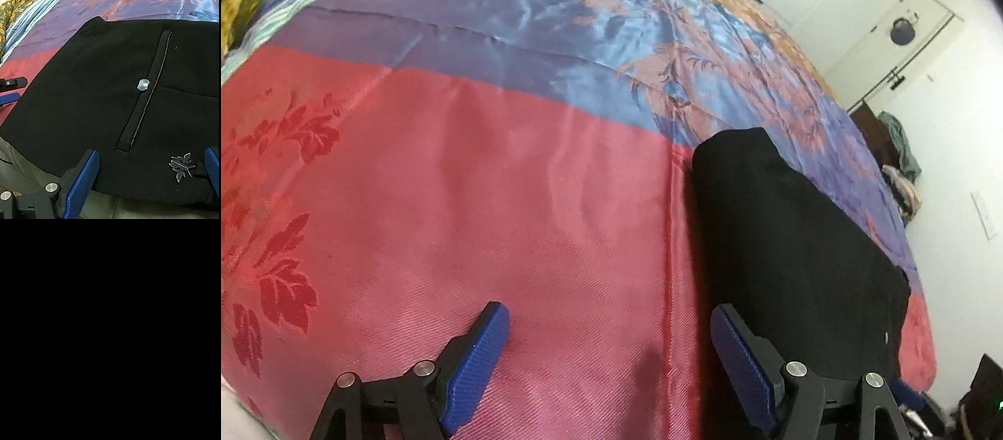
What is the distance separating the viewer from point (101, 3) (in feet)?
1.560

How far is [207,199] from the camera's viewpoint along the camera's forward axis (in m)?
0.079

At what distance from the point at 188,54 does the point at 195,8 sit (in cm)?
20.6

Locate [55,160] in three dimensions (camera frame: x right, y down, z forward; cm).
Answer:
(-4.8, 4.4, 14.3)

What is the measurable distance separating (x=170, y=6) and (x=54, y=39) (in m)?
0.328

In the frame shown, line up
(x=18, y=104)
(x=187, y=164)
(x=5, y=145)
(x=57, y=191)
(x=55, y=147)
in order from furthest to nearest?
(x=5, y=145) > (x=18, y=104) > (x=55, y=147) > (x=187, y=164) > (x=57, y=191)

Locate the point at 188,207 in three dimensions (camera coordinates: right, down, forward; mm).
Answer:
(53, 72, 102)

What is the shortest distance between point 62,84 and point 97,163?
0.409ft

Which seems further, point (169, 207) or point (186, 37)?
point (186, 37)

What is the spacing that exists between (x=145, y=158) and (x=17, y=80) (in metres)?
0.254

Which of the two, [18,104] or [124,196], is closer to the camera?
[124,196]

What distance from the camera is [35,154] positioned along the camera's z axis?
0.158 metres

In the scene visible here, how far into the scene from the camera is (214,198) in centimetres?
7.8

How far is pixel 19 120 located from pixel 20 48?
510 millimetres

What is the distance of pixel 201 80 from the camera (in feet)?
0.420

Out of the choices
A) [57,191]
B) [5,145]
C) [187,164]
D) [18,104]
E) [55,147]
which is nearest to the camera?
[57,191]

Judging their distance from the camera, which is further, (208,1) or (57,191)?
(208,1)

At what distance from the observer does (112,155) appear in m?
0.123

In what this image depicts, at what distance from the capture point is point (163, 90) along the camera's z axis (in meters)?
0.139

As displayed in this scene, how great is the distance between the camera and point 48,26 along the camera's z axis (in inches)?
22.30

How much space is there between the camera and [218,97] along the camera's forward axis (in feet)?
0.374

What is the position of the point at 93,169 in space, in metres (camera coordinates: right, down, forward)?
(-0.011, 0.037, 0.105)

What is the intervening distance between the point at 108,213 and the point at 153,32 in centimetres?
19.8
